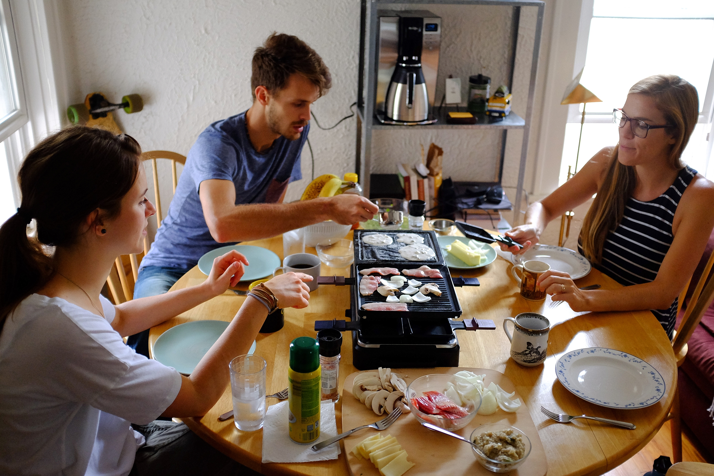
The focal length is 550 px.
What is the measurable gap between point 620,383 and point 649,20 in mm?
2375

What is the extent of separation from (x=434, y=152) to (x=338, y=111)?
0.53 m

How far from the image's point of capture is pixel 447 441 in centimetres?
99

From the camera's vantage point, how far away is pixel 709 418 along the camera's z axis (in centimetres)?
194

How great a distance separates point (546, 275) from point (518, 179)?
1.22m

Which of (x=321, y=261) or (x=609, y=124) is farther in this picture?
(x=609, y=124)

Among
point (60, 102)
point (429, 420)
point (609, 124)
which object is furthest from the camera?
point (609, 124)

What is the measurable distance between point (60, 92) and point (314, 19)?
1203 mm

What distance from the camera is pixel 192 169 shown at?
73.8 inches

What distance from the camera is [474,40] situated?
270 cm

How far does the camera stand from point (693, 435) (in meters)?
2.09

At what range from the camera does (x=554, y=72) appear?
277 centimetres

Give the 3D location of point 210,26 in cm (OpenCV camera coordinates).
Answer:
(-69, -100, 259)

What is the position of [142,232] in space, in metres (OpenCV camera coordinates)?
(-0.46, -0.01, 1.18)

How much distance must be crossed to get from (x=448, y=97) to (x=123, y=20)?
157 cm

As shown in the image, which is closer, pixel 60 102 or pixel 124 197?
pixel 124 197

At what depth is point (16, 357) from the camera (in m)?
0.92

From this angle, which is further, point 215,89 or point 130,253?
point 215,89

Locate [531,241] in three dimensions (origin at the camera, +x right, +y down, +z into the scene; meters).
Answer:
(0.56, 0.01, 1.77)

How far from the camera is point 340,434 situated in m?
1.00

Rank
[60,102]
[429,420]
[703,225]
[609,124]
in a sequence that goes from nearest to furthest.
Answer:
[429,420]
[703,225]
[60,102]
[609,124]

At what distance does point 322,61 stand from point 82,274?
1.34 m

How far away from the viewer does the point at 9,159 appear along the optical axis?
217 cm
